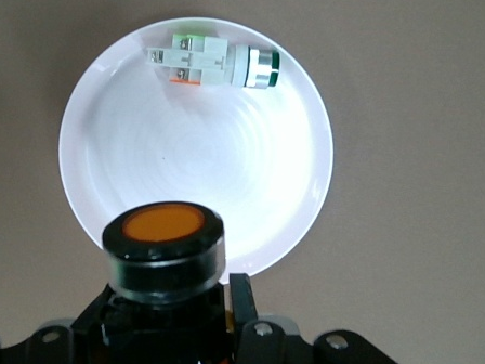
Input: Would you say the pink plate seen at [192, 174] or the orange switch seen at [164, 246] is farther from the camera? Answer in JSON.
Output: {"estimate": "pink plate"}
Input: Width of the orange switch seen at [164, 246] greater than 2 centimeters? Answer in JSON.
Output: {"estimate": true}
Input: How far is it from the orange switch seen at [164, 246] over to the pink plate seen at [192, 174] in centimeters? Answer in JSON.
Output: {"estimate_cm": 18.7}
